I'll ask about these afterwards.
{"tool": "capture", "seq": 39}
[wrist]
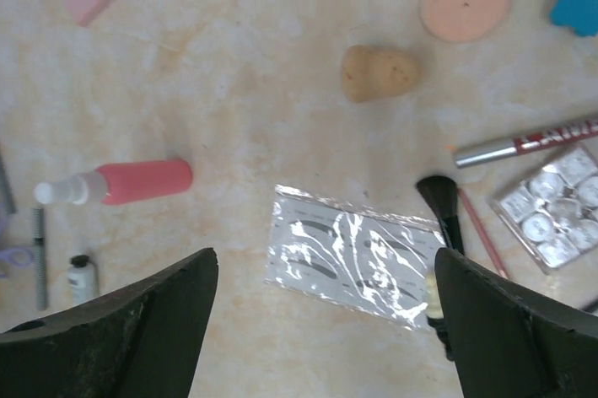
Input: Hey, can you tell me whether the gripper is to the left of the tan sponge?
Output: Yes
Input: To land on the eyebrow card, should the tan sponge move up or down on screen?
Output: Down
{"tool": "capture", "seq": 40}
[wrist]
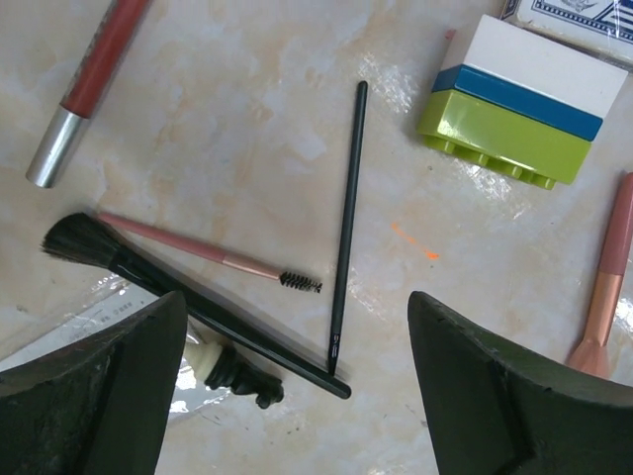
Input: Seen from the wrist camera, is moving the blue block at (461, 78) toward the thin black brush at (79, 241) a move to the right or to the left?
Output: Left
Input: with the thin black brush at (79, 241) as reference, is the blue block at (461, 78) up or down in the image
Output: Up
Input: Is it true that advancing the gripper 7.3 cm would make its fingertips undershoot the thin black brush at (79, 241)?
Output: No
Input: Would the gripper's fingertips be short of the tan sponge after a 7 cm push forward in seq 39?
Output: Yes
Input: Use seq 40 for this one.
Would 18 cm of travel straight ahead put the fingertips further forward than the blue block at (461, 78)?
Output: Yes
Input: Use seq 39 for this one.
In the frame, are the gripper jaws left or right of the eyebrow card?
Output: Left
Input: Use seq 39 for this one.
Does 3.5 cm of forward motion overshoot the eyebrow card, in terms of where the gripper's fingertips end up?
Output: No
